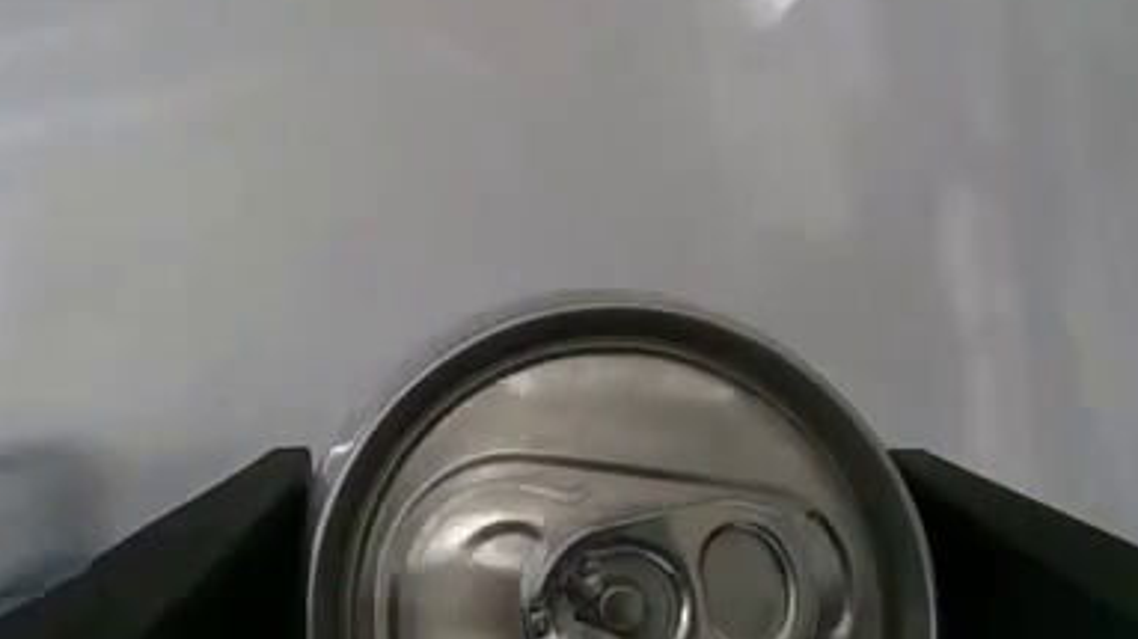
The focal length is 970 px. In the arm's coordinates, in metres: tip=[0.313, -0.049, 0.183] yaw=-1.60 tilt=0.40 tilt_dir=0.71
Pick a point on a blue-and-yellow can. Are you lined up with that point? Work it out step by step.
Blue-and-yellow can: at (616, 589)
Spot straight below the gripper: (615, 501)
Offset right in the picture ~ 0.005 m
Offset up in the picture ~ -0.002 m
Picture right, in the arm's axes = (cos(yaw), sin(yaw)) = (cos(-1.60), sin(-1.60)) = (-0.029, -1.000)
Picture up, in the arm's axes = (-sin(yaw), cos(yaw)) = (1.000, -0.029)
Move = offset right * picture right + offset up * picture up = 0.005 * (-0.029, -1.000) + (-0.002) * (1.000, -0.029) = (-0.002, -0.005) m
New position = tip + move = (0.313, -0.049) + (-0.002, -0.005) = (0.311, -0.054) m
Length of the move = sqrt((-0.002)**2 + (-0.005)**2) = 0.005 m
Lined up (within 0.02 m)? 0.005 < 0.02, so yes
